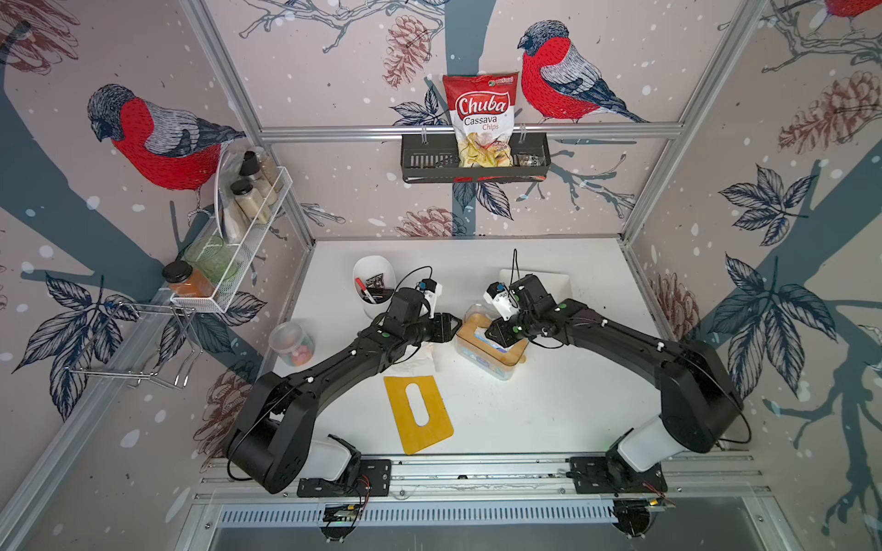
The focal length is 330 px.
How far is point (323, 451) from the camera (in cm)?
55.5
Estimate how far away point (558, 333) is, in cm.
63.4
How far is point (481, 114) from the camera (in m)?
0.823
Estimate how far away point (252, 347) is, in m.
0.943
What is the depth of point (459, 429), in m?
0.818
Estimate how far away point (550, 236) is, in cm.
126.8
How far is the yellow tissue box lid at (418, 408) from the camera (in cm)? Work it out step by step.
Actual size ≈ 13.3 cm
Opposite edges: (392, 417), (443, 400)
Apparent size = √((443 − 392)² + (417 − 400)²) = 54 px
Distance from the camera = focal length × actual size / apparent size = 330 × 13.3 / 54 = 81.3 cm
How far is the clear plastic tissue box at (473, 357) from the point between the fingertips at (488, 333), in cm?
8.5
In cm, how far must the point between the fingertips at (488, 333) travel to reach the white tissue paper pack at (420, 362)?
19.0
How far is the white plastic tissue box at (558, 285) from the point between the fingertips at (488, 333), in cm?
31.0
